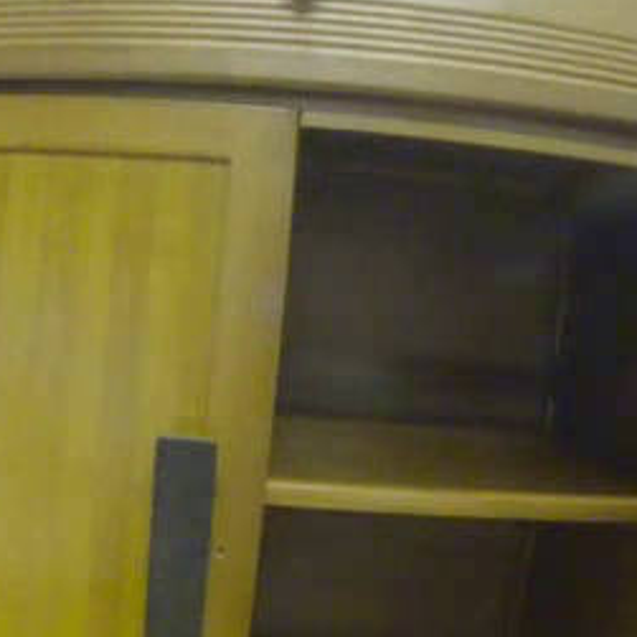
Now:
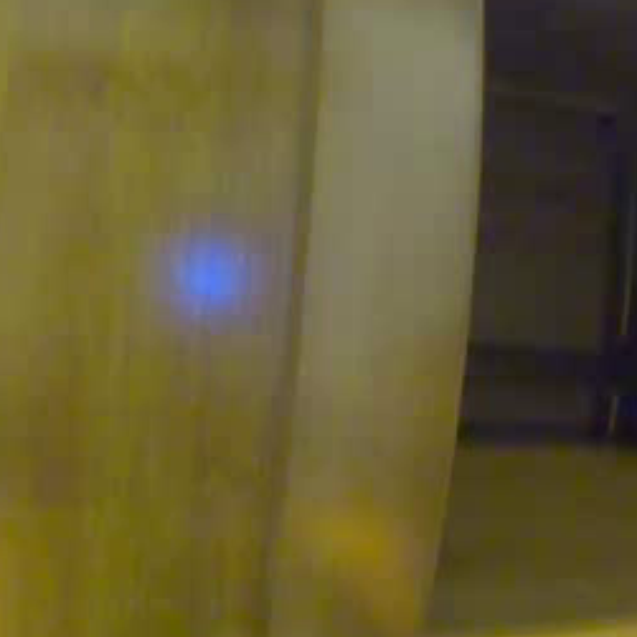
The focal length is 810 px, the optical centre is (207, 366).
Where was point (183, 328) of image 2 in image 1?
[173, 336]
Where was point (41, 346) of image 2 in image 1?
[124, 341]
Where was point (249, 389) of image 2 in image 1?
[196, 358]
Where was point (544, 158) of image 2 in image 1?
[501, 229]
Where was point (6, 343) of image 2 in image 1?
[112, 340]
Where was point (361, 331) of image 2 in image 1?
[236, 338]
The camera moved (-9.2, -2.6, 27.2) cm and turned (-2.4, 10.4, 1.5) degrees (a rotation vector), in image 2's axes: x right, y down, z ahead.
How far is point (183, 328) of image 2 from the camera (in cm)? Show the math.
Same point in image 1: (173, 336)
Lens distortion: small
Without the rotation = (173, 336) rotated by (2.4, -10.4, -1.5) degrees = (21, 304)
Parallax in x = 21 - 183 = -162 px
Pixels from centre = 21 - 207 = -186 px
Depth = (focal length * move right - pixels from centre * move ahead) / parallax = (810 * (-9.2) - (-186) * 27.2) / (-162) = (-7452 - (-5059.2)) / (-162) = -2392.8 / (-162) = 14.8 cm
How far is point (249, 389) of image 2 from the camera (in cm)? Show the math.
Same point in image 1: (196, 358)
Lens distortion: small
Without the rotation = (196, 358) rotated by (2.4, -10.4, -1.5) degrees = (46, 326)
Parallax in x = 46 - 249 = -203 px
Pixels from centre = 46 - 207 = -161 px
Depth = (focal length * move right - pixels from centre * move ahead) / parallax = (810 * (-9.2) - (-161) * 27.2) / (-203) = (-7452 - (-4379.2)) / (-203) = -3072.8 / (-203) = 15.1 cm
